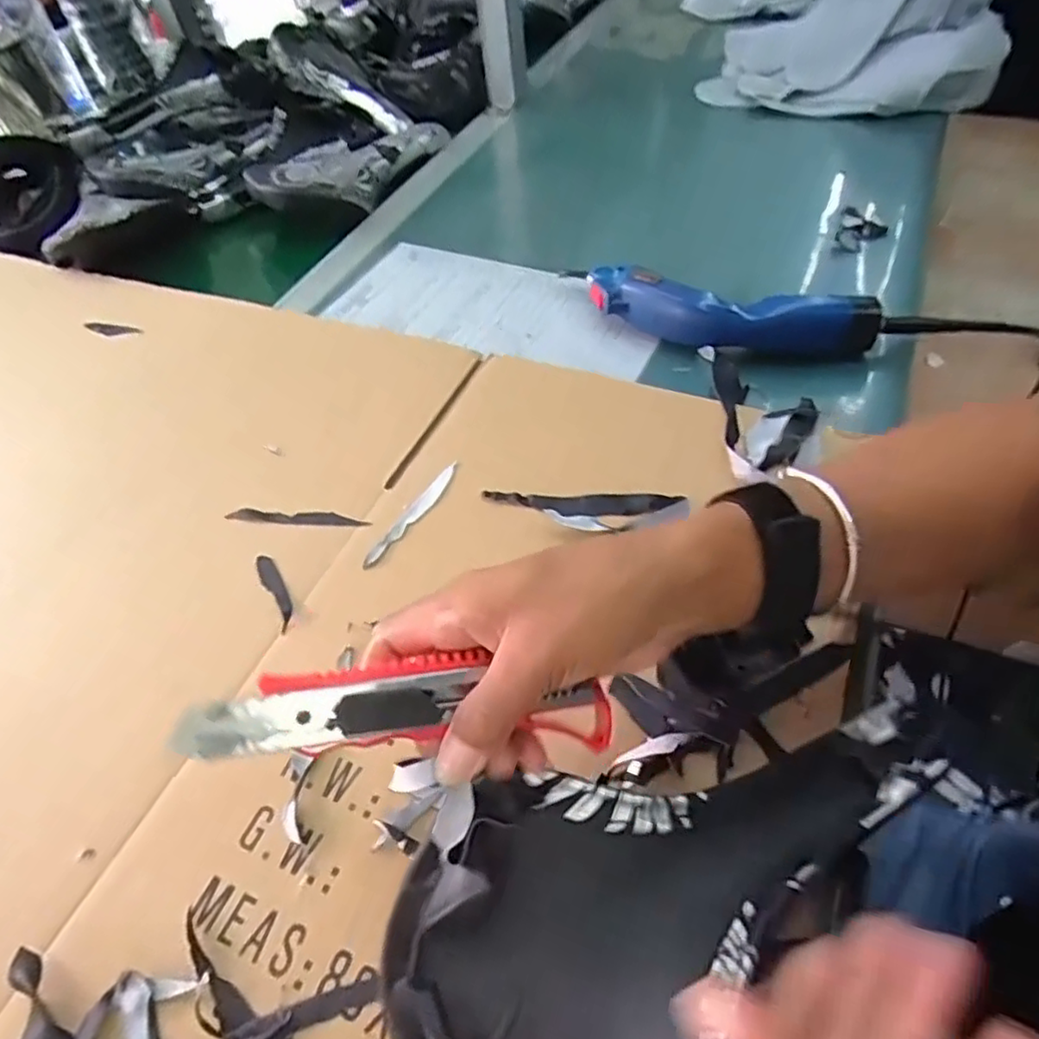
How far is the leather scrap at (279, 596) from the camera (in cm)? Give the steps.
Edge pixels: (258, 555), (289, 624)
Physical span parallel to the image plane ≈ 4.5 cm
Apparent span = √((289 - 258)² + (624 - 555)²) = 76 px
Focal length ≈ 660 px
Distance = focal length · physical span / apparent span = 660 · 4.5 / 76 = 39.1 cm
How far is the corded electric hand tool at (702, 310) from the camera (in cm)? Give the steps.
Edge pixels: (566, 274), (883, 312)
Physical span parallel to the image plane ≈ 25.4 cm
Apparent span = √((883 - 566)² + (312 - 274)²) = 319 px
Distance = focal length · physical span / apparent span = 660 · 25.4 / 319 = 52.6 cm
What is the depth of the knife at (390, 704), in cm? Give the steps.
Edge pixels: (185, 713), (610, 704)
Physical span parallel to the image plane ≈ 16.0 cm
Apparent span = √((610 - 185)² + (713 - 704)²) = 425 px
Distance = focal length · physical span / apparent span = 660 · 16.0 / 425 = 24.8 cm
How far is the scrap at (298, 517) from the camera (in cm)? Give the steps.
Edge pixels: (226, 514), (366, 521)
Physical span parallel to the image plane ≈ 9.1 cm
Apparent span = √((366 - 226)² + (521 - 514)²) = 140 px
Distance = focal length · physical span / apparent span = 660 · 9.1 / 140 = 42.9 cm
